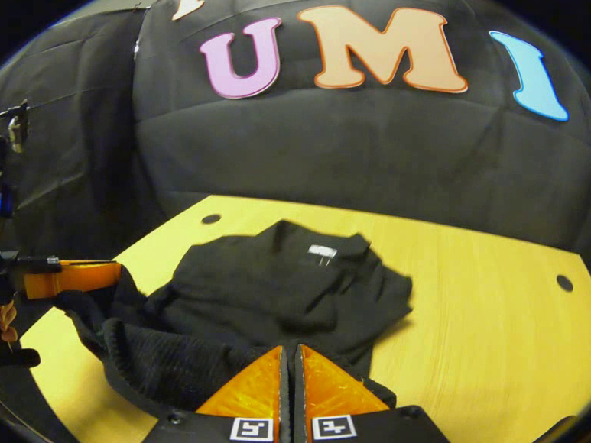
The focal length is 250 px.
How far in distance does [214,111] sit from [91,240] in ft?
2.193

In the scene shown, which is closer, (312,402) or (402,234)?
(312,402)

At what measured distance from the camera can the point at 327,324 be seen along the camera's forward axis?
0.253 metres

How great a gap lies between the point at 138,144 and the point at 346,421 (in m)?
1.138

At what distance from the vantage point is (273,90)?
1.933ft

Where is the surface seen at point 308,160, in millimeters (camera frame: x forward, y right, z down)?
(653, 36, -187)

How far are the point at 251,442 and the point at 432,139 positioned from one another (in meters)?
0.627

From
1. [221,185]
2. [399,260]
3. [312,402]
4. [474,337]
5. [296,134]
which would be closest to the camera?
[312,402]

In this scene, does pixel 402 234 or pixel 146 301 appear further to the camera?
pixel 402 234

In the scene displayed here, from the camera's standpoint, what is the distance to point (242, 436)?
0.153ft

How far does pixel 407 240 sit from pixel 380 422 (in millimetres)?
446

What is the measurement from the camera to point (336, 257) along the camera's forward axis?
36.0cm

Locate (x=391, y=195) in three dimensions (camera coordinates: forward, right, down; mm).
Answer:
(599, 239, -82)

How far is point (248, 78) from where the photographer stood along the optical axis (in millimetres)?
598

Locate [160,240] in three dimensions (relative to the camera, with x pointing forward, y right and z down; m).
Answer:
(0.517, -0.307, 0.037)

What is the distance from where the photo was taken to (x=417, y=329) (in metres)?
0.260

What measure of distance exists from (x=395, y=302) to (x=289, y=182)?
19.96 inches

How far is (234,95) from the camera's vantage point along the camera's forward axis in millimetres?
645

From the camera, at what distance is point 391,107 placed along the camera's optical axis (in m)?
0.494

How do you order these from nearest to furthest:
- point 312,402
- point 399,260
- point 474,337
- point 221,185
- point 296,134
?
1. point 312,402
2. point 474,337
3. point 399,260
4. point 296,134
5. point 221,185

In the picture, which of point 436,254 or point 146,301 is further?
point 436,254

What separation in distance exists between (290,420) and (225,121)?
79.5 cm

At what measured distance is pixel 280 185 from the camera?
72.6cm
